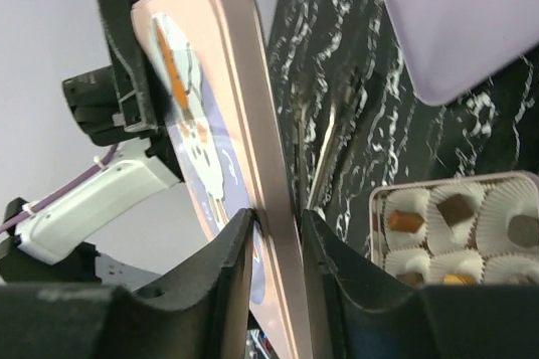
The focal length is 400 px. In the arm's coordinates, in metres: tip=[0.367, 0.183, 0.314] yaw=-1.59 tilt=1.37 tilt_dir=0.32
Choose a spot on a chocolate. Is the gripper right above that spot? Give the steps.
Chocolate: at (455, 210)
Where the gripper would land: right of the image
Gap right in the image ≈ -0.107 m
Gap up in the image ≈ 0.045 m
Image right, in the arm's axes = (cos(yaw), sin(yaw)) = (cos(-1.59), sin(-1.59)) = (-0.019, -1.000)
Image up, in the arm's axes = (-sin(yaw), cos(yaw)) = (1.000, -0.019)
Move = gap right * image right + gap up * image up = -0.107 * (-0.019, -1.000) + 0.045 * (1.000, -0.019) = (0.047, 0.106) m
Goal = tip + move = (0.367, 0.183) + (0.047, 0.106) = (0.414, 0.289) m
Distance to move = sqrt(0.047^2 + 0.106^2) = 0.116 m
Lined up (within 0.02 m)? 0.116 >= 0.02, so no
